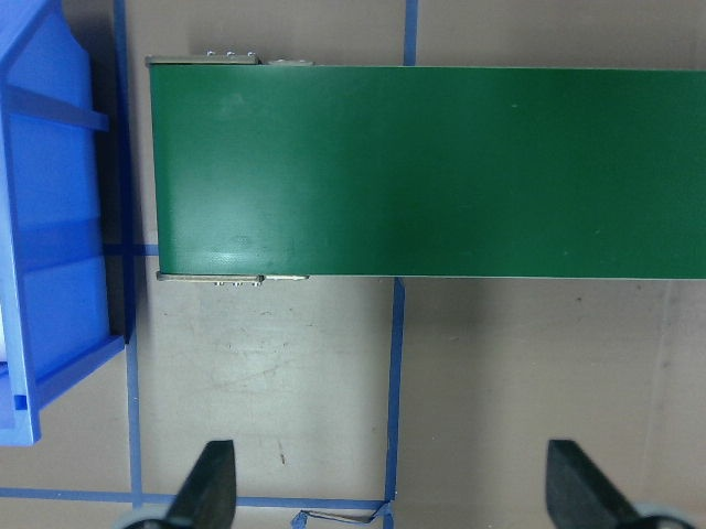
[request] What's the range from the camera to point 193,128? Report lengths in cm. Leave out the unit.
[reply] 36.7
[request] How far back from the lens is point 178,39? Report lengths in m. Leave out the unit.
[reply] 0.423
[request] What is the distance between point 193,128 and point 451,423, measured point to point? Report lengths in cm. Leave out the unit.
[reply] 33.7
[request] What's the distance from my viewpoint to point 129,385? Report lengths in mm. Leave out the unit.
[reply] 470
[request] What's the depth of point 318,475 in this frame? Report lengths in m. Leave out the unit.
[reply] 0.482
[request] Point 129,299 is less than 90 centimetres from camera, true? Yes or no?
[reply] yes
